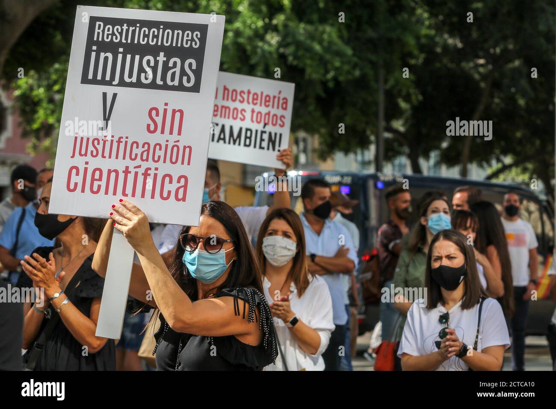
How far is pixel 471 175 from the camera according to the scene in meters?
45.7

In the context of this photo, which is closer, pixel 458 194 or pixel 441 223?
pixel 441 223

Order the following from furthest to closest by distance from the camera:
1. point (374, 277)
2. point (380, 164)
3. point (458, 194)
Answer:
point (380, 164) → point (374, 277) → point (458, 194)

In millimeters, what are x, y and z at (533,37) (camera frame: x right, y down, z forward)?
(5586, -3635, 18328)

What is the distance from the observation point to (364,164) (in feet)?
100

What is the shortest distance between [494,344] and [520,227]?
15.9ft

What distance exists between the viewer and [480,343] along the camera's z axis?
437 cm

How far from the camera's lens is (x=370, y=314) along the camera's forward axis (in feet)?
34.9

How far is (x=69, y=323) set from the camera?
3.70 m

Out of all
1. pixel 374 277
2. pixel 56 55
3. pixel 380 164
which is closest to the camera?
pixel 374 277

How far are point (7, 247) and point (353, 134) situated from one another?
52.6 ft

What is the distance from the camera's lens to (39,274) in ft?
12.2

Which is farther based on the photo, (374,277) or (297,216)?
(374,277)

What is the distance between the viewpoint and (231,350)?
3.25 meters

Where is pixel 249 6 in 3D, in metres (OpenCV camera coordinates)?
(-0.53, -3.60, 15.30)

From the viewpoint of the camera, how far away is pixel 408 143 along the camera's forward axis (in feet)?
78.1

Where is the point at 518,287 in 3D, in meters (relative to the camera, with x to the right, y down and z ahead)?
(2.50, 0.87, 8.73)

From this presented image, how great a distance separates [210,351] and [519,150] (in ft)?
71.7

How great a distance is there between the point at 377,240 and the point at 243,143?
11.4 feet

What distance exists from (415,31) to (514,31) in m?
3.69

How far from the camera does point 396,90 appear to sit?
21078 mm

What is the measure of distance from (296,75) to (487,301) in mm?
12398
